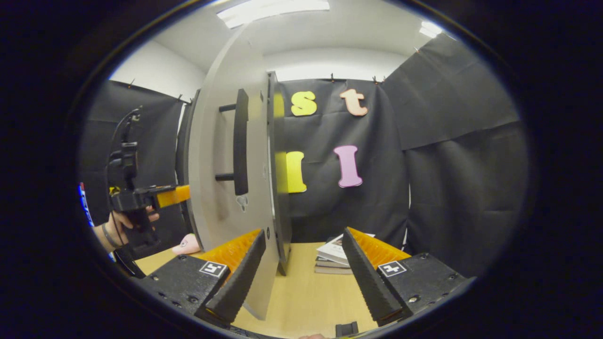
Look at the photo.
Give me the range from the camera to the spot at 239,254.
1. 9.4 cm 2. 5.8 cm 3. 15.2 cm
1
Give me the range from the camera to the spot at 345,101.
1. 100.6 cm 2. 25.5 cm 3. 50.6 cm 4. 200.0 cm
1
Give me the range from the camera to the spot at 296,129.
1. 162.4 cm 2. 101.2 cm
2
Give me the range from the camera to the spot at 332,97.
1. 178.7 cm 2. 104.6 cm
2
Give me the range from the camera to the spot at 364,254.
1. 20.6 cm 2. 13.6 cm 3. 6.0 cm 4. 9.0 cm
4
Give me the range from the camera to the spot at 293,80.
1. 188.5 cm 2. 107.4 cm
2
